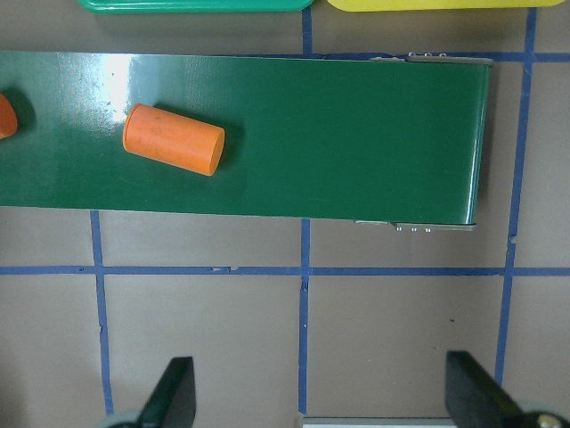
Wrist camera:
Q: Determine whether the spot at pixel x=5, y=144 is positioned at a distance of less than 100 cm from the camera.
A: Yes.
Q: depth from camera for the spot at pixel x=427, y=160
Use cm.
A: 39.5 cm.
Q: Which is nearest the camera out of the spot at pixel x=372, y=303 and the spot at pixel x=175, y=97?
A: The spot at pixel x=175, y=97.
Q: Which is nearest the camera out of the spot at pixel x=270, y=37 and the spot at pixel x=23, y=366?
A: The spot at pixel x=270, y=37.
